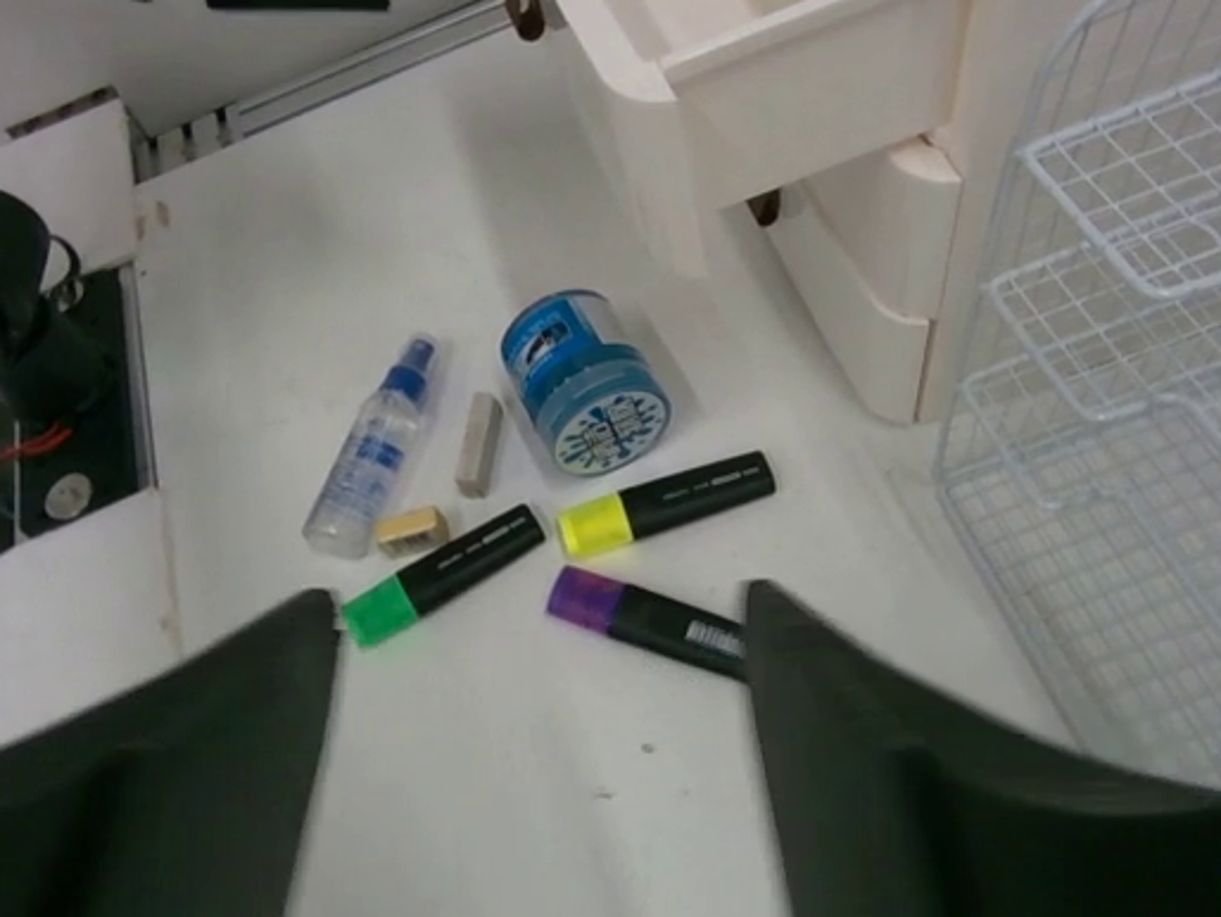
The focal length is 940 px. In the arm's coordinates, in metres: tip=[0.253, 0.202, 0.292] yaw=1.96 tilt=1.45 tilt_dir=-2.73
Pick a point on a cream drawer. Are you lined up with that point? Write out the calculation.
Cream drawer: pixel (761, 48)
Going straight down, the gripper lands at: (681, 896)
Error right in the image ≈ 0.056 m
Error up in the image ≈ 0.193 m
Image right, in the arm's axes = (cos(yaw), sin(yaw)) = (cos(1.96), sin(1.96)) = (-0.379, 0.925)
Image up, in the arm's axes = (-sin(yaw), cos(yaw)) = (-0.925, -0.379)
Move = error right × image right + error up × image up = 0.056 × (-0.379, 0.925) + 0.193 × (-0.925, -0.379) = (-0.200, -0.021) m
Goal = tip + move = (0.253, 0.202) + (-0.200, -0.021) = (0.053, 0.181) m
Length of the move = √((-0.200)² + (-0.021)²) = 0.201 m
Lined up (within 0.02 m)? 0.201 ≥ 0.02, so no
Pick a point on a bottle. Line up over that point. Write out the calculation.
Bottle: pixel (386, 431)
Going straight down, the gripper lands at: (681, 896)
Error right in the image ≈ -0.138 m
Error up in the image ≈ 0.231 m
Image right, in the arm's axes = (cos(yaw), sin(yaw)) = (cos(1.96), sin(1.96)) = (-0.379, 0.925)
Image up, in the arm's axes = (-sin(yaw), cos(yaw)) = (-0.925, -0.379)
Move = error right × image right + error up × image up = -0.138 × (-0.379, 0.925) + 0.231 × (-0.925, -0.379) = (-0.161, -0.215) m
Goal = tip + move = (0.253, 0.202) + (-0.161, -0.215) = (0.092, -0.013) m
Length of the move = √((-0.161)² + (-0.215)²) = 0.269 m
Lined up before the move (within 0.02 m)? 0.269 ≥ 0.02, so no
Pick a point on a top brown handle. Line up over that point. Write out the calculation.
Top brown handle: pixel (523, 1)
Going straight down, the gripper lands at: (681, 896)
Error right in the image ≈ -0.023 m
Error up in the image ≈ 0.289 m
Image right, in the arm's axes = (cos(yaw), sin(yaw)) = (cos(1.96), sin(1.96)) = (-0.379, 0.925)
Image up, in the arm's axes = (-sin(yaw), cos(yaw)) = (-0.925, -0.379)
Move = error right × image right + error up × image up = -0.023 × (-0.379, 0.925) + 0.289 × (-0.925, -0.379) = (-0.259, -0.131) m
Goal = tip + move = (0.253, 0.202) + (-0.259, -0.131) = (-0.006, 0.071) m
Length of the move = √((-0.259)² + (-0.131)²) = 0.290 m
Lined up before the move (within 0.02 m)? 0.290 ≥ 0.02, so no
